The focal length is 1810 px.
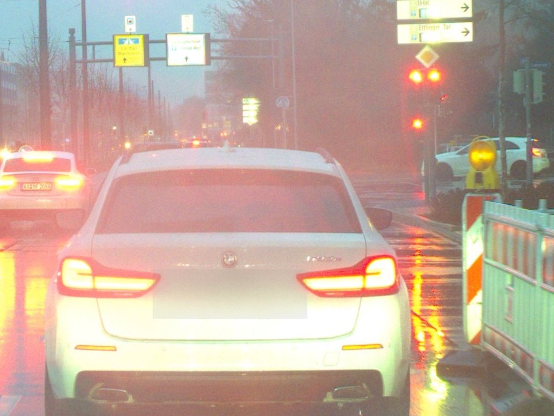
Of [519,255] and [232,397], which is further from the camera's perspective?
[519,255]

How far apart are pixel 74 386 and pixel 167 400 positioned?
0.41 m

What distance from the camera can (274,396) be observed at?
8.01 meters

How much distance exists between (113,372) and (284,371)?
76 cm

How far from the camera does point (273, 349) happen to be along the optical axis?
803cm

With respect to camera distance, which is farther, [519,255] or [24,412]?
[519,255]

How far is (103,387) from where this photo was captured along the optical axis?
799cm

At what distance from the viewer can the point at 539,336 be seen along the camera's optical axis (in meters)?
10.4

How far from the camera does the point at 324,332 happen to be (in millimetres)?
8029

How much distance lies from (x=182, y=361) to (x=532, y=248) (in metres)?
3.40

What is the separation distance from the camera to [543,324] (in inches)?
406

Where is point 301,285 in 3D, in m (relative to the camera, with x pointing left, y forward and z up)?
(-0.11, 8.02, -0.34)

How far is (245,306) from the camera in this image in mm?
8000

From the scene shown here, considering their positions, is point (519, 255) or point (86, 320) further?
point (519, 255)

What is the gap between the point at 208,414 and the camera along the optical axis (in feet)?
26.2

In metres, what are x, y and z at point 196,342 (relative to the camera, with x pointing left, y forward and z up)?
(0.35, 8.01, -0.59)

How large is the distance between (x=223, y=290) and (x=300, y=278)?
0.34 m

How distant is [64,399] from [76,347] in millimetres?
250

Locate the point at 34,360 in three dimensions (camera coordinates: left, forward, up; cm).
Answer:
(106, 789, -66)

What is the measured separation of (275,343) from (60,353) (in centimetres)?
95

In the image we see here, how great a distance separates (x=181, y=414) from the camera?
7.98m
